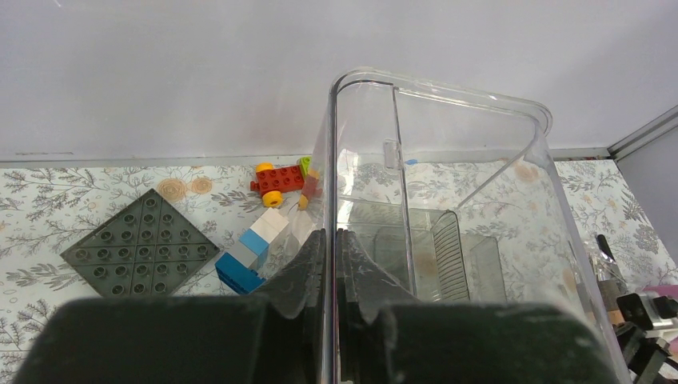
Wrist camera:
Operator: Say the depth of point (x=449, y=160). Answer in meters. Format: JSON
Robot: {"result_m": 0.266}
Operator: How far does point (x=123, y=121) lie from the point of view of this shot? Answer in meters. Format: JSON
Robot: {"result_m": 0.423}
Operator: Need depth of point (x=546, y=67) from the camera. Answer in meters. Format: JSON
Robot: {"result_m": 0.474}
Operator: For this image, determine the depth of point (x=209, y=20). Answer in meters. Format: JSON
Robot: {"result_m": 0.325}
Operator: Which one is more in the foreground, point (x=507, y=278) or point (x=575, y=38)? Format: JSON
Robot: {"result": "point (x=507, y=278)"}
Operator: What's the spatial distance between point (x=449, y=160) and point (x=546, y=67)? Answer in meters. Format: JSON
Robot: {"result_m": 0.327}
